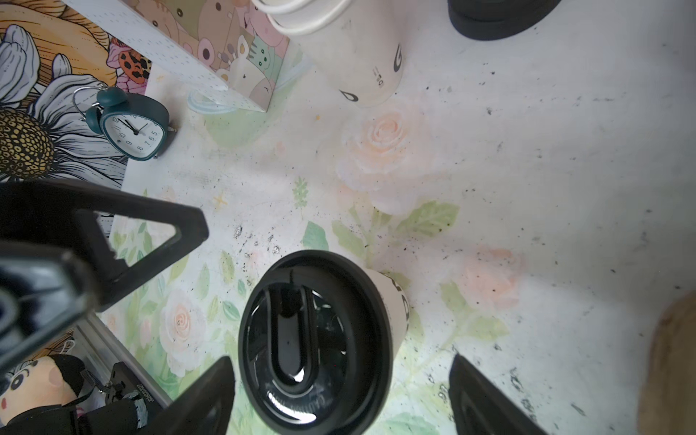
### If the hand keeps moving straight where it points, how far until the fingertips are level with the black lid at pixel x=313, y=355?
1.4 cm

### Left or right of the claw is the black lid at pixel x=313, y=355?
left

